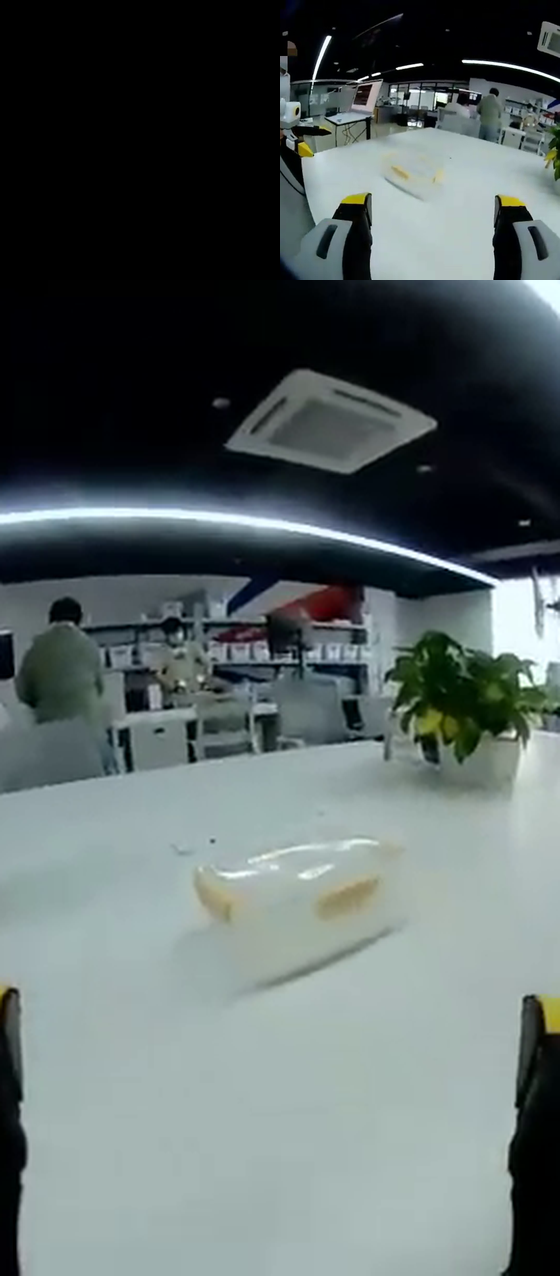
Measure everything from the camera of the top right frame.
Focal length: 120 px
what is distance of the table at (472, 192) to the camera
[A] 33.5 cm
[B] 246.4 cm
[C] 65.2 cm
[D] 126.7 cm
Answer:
A
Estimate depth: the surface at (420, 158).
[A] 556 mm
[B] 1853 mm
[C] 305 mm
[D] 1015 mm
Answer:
A
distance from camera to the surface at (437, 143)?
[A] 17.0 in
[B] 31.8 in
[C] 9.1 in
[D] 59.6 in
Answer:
B
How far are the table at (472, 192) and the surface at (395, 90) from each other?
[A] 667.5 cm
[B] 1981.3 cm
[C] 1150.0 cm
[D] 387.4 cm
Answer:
A
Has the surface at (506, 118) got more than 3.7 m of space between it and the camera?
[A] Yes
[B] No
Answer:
B
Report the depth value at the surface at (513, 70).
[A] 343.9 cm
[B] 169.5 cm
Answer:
A
